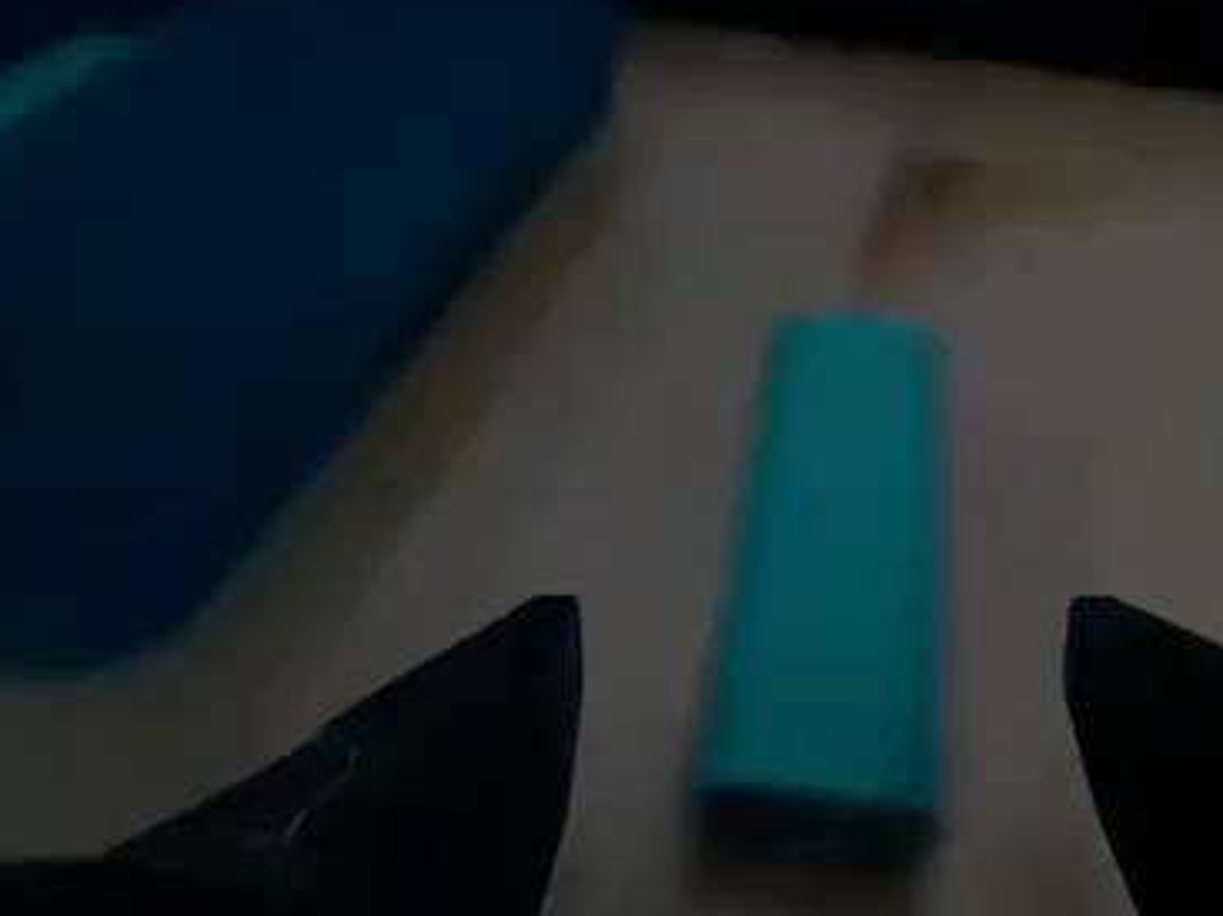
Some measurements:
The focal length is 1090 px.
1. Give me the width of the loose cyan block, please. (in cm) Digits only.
2.5
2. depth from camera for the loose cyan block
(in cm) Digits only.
12.6
